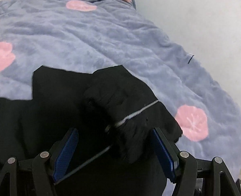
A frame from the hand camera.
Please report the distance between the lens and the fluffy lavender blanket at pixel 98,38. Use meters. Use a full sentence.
Relative to the camera, the fluffy lavender blanket at pixel 98,38 sits at a depth of 0.307m.
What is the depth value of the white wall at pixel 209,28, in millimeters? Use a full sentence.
Looking through the camera, the white wall at pixel 209,28 is about 419mm away.
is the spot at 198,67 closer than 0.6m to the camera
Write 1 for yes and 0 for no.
1
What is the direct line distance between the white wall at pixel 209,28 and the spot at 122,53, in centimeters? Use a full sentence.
The white wall at pixel 209,28 and the spot at 122,53 are 49.3cm apart.
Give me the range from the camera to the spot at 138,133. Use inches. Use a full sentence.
From the viewpoint of this photo, the spot at 138,133 is 4.1in away.
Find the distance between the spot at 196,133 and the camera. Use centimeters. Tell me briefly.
Measured from the camera, the spot at 196,133 is 25.1cm away.
